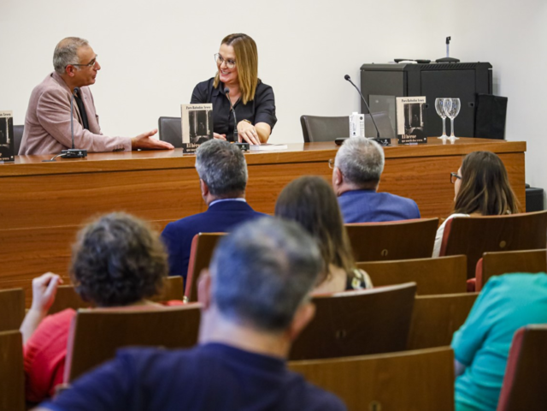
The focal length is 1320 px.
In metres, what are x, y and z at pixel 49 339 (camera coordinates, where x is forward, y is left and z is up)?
(2.82, 0.48, -0.29)

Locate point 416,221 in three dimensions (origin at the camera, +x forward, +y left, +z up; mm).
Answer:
(4511, -491, -54)

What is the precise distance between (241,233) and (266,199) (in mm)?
5171

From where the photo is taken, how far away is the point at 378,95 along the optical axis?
11979mm

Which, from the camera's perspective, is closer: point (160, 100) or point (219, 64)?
point (219, 64)

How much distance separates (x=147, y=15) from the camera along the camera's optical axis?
11.3 m

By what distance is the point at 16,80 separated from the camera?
1085 cm

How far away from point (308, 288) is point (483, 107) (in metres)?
9.86

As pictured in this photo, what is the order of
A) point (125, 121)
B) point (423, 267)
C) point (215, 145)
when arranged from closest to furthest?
point (423, 267) < point (215, 145) < point (125, 121)

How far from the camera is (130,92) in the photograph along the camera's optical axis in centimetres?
1146

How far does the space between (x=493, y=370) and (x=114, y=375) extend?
1449mm

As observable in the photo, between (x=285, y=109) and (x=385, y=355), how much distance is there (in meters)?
10.1

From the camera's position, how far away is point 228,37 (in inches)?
309

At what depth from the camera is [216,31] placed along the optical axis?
11.7 m

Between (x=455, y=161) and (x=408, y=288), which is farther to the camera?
(x=455, y=161)

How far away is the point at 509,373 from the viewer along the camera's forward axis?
2.44 meters

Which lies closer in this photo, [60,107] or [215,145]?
[215,145]

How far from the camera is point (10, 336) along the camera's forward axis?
2630mm

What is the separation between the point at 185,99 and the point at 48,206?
5598 mm

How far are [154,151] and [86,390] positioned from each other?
5.82 meters

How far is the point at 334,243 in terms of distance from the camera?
3.42 meters

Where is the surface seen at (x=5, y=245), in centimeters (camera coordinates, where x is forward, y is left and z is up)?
(610, 124, -18)

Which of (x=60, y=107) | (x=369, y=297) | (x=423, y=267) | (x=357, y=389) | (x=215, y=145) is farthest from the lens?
(x=60, y=107)
